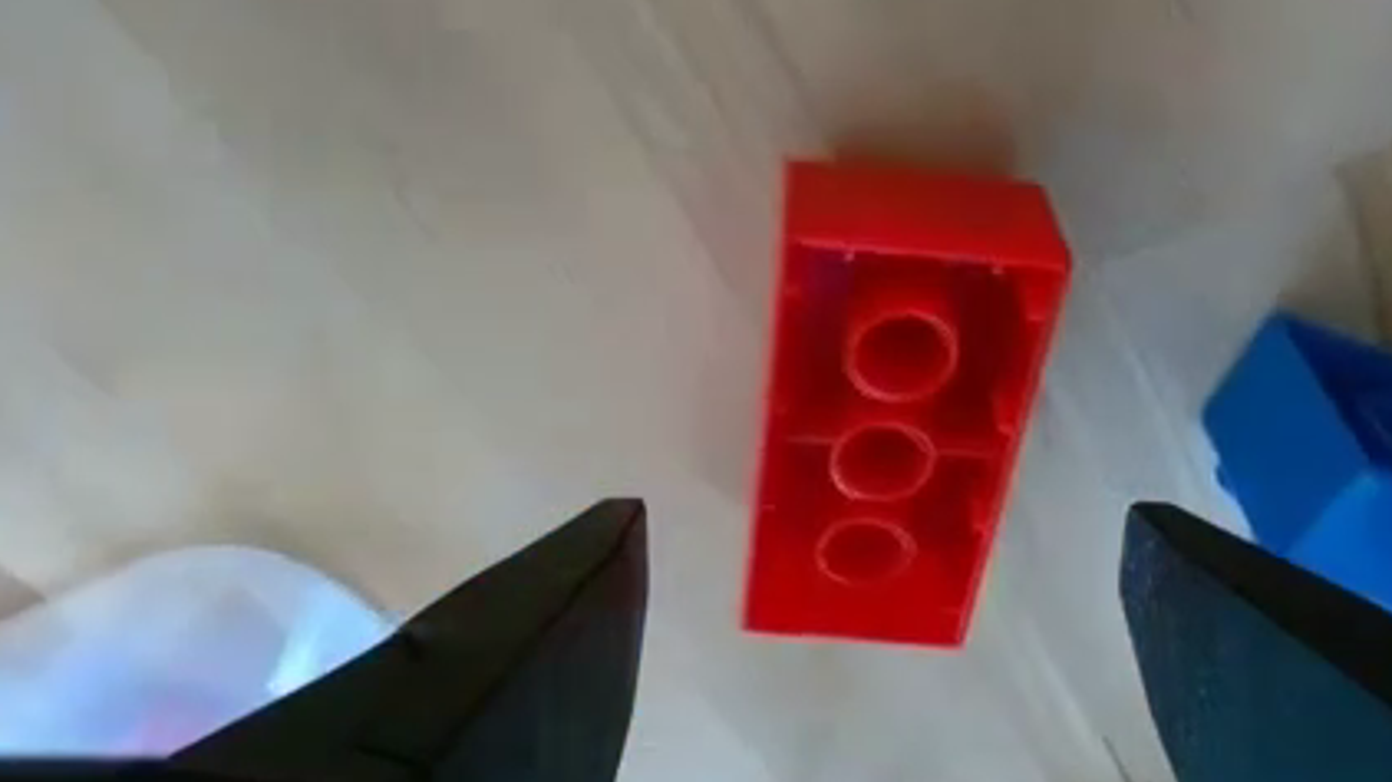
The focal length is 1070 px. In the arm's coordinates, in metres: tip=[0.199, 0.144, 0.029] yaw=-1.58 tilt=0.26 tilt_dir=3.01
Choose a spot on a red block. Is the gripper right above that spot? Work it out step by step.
Red block: pixel (892, 400)
Where the gripper would land: (900, 425)
Gap right in the image ≈ -0.001 m
Gap up in the image ≈ 0.003 m
Image right, in the arm's axes = (cos(yaw), sin(yaw)) = (cos(-1.58), sin(-1.58)) = (-0.009, -1.000)
Image up, in the arm's axes = (-sin(yaw), cos(yaw)) = (1.000, -0.009)
Move = gap right × image right + gap up × image up = -0.001 × (-0.009, -1.000) + 0.003 × (1.000, -0.009) = (0.003, 0.001) m
Target = tip + move = (0.199, 0.144) + (0.003, 0.001) = (0.202, 0.145) m
Length of the move = √(0.003² + 0.001²) = 0.003 m
Lined up (within 0.02 m)? 0.003 < 0.02, so yes
